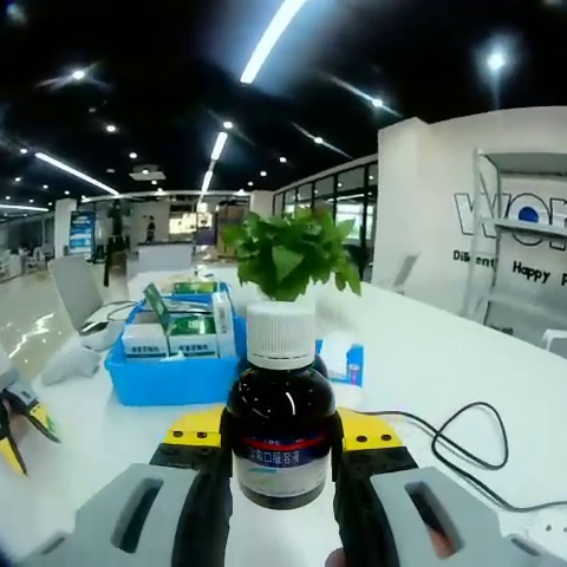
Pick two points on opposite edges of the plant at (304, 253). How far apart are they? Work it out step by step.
Real span ≈ 27.1 cm
Edges: (237, 259), (346, 250)
Span in pixels = √((346 − 237)² + (259 − 250)²) = 109 px
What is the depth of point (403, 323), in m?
0.692
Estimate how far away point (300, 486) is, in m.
0.085
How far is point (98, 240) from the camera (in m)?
4.777
